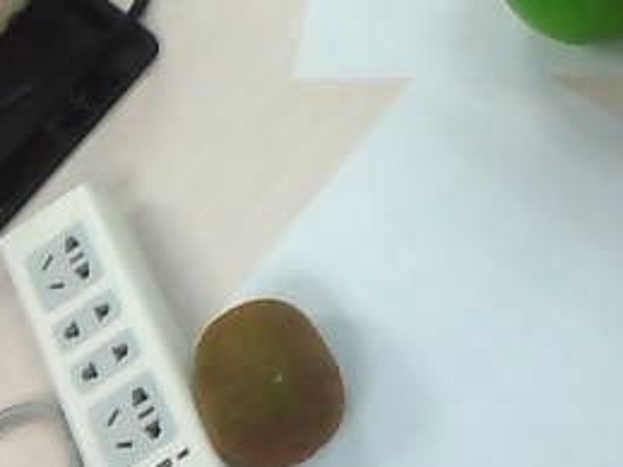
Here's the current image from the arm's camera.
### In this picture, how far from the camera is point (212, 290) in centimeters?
About 52.5 centimetres.

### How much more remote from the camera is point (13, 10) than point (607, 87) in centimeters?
About 12.0 centimetres.

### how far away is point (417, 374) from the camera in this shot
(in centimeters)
About 47.4 centimetres.

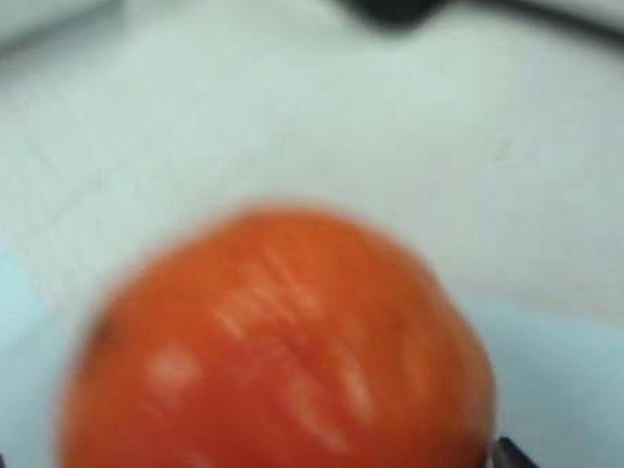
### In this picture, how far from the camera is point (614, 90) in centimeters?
About 18.3 centimetres.

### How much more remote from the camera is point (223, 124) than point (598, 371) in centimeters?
About 4.3 centimetres.

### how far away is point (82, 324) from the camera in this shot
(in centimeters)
About 17.6 centimetres.

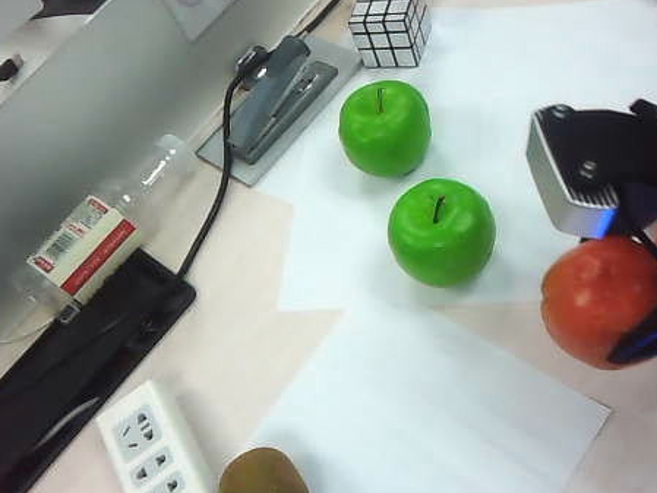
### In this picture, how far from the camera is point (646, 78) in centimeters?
About 56.7 centimetres.

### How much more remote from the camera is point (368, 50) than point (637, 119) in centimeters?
About 32.7 centimetres.

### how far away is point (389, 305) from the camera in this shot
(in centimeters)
About 53.5 centimetres.

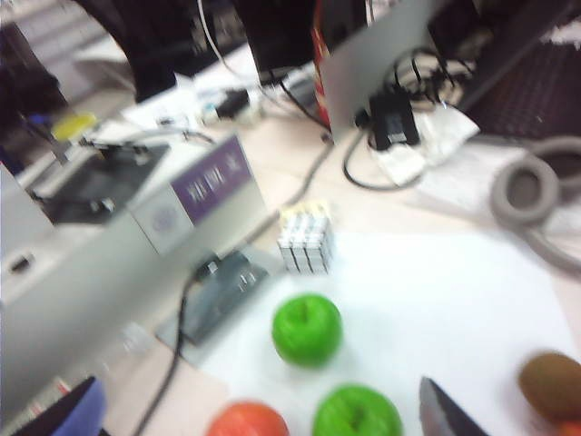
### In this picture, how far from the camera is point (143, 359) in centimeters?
About 52.7 centimetres.

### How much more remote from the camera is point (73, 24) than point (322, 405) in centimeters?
About 315.6 centimetres.

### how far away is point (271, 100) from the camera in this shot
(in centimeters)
About 95.7 centimetres.

